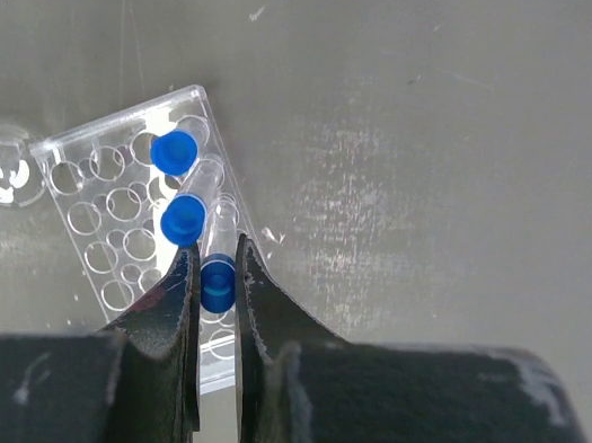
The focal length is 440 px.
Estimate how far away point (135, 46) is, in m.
0.207
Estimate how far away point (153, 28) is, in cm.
20.6
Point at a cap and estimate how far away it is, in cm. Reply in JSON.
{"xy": [173, 151], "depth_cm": 13.1}
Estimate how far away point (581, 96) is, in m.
0.207
